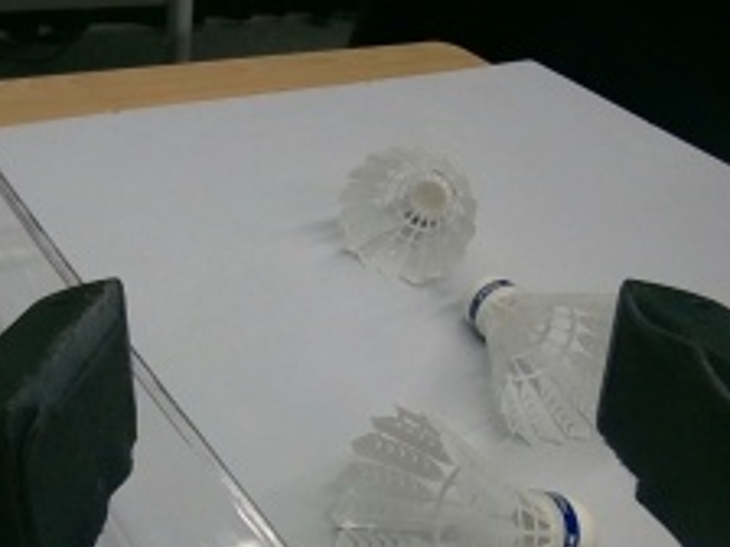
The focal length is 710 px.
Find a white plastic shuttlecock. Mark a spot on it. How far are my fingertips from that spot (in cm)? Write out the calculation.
Where the fingertips would meet: pixel (350, 324), depth ≈ 10.8 cm
White plastic shuttlecock: pixel (408, 196), depth ≈ 33.8 cm
Ahead = object depth - fingertip depth = 33.8 - 10.8 = 23.0 cm
Right of the fingertips ≈ 3.8 cm
Down from the fingertips ≈ -7.1 cm
Total distance = √(ahead² + right² + down²) = √(23.0² + 3.8² + (-7.1)²) = 24.4 cm
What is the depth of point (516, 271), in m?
0.370
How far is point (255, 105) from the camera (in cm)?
46.9
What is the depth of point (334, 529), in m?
0.231
